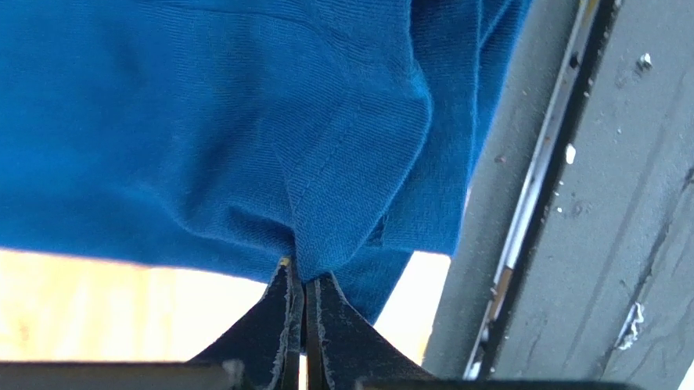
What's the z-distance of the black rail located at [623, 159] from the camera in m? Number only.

0.224

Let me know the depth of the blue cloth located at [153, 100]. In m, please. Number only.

0.162

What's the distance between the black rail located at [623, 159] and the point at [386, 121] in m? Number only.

0.138

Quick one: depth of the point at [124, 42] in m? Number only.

0.156

